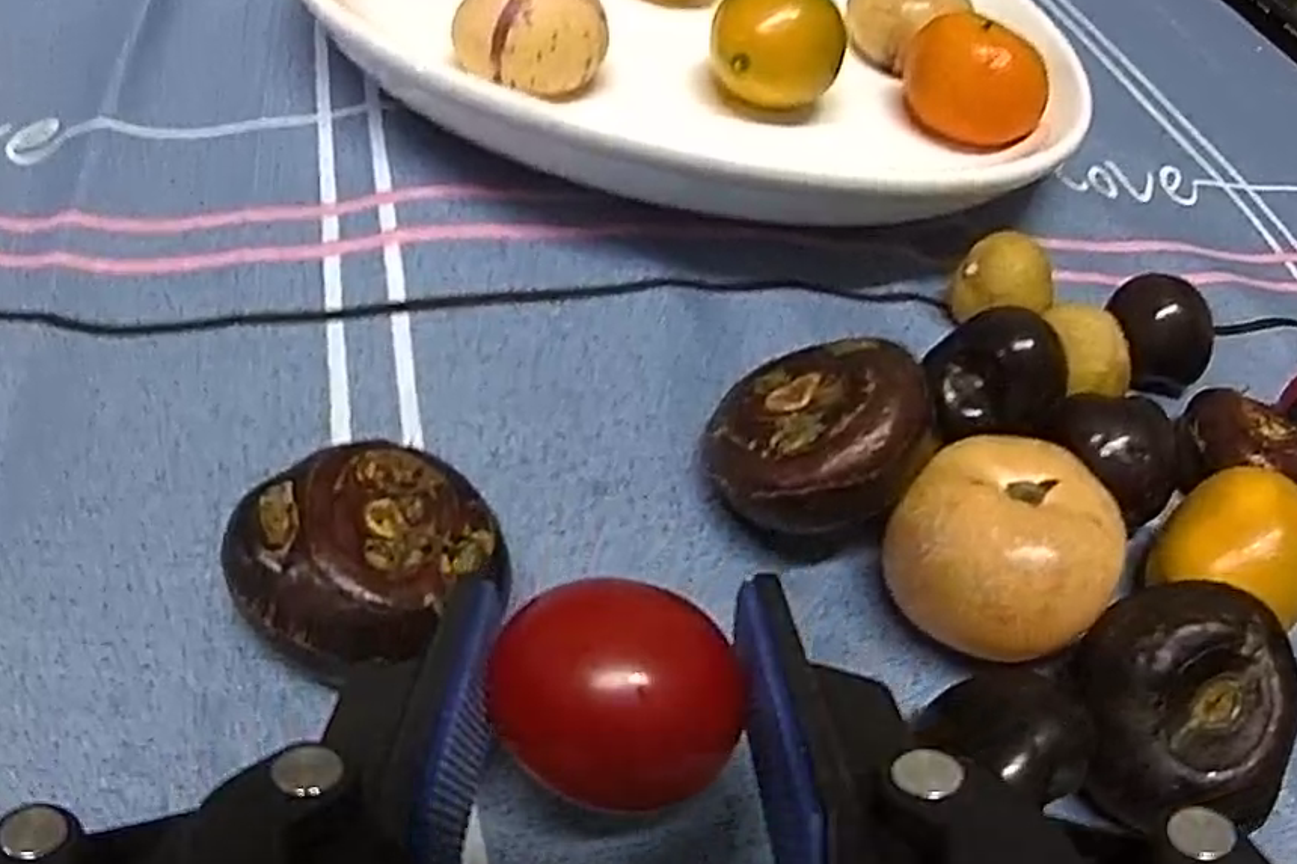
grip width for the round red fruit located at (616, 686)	3 cm
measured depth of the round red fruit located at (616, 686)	10 cm
